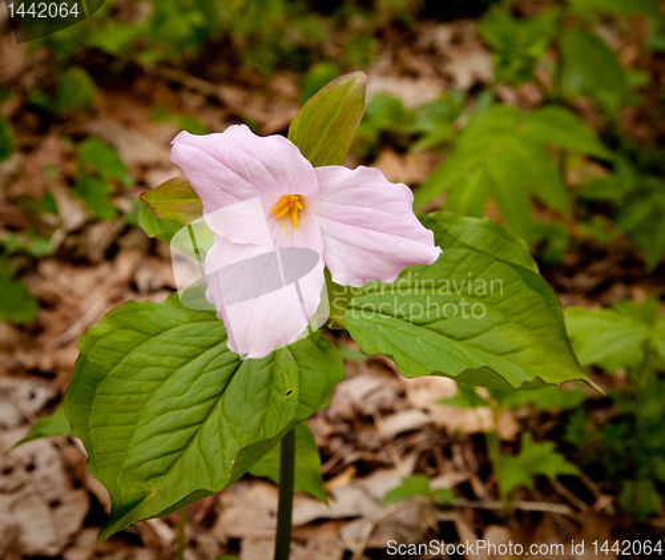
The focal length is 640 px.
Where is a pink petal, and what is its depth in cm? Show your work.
Pixel: (242, 173)
Edges: (172, 160), (317, 188)
Apparent size = √((317 − 172)² + (188 − 160)²) = 148 px
Real size ≈ 4.4 cm
Depth = focal length × real size / apparent size = 640 × 4.4 / 148 = 19.0 cm
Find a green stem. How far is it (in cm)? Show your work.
Pixel: (337, 299)
Edges: (327, 269), (341, 326)
Apparent size = √((341 − 327)² + (326 − 269)²) = 59 px
Real size ≈ 2.0 cm
Depth = focal length × real size / apparent size = 640 × 2.0 / 59 = 21.7 cm
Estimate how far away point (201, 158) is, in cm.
18.5
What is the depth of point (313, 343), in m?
0.215
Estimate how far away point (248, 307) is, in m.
0.188
